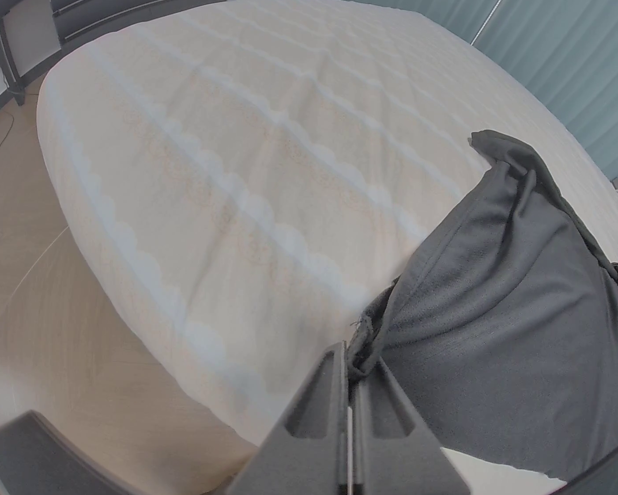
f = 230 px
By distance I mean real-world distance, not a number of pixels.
* **measured distance the spot at (495, 227) to the spot at (521, 112):** 54.7 centimeters.
* **distance camera to the spot at (265, 268):** 13.5 centimeters.
* **distance from the spot at (265, 268) to the spot at (261, 73):** 21.4 centimeters.
* **camera-to-spot at (497, 283) distance:** 13.3 centimeters.
* **distance between the spot at (418, 246) and the spot at (507, 301):** 8.6 centimeters.
* **nearer to lens (the spot at (507, 301) / the spot at (521, 112)):** The spot at (507, 301).
